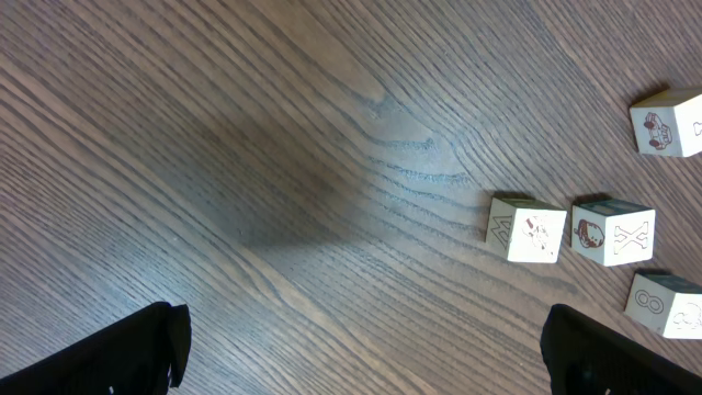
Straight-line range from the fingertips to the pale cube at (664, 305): 24 centimeters.
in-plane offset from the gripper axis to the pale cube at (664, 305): Right: 20 centimeters; down: 9 centimeters.
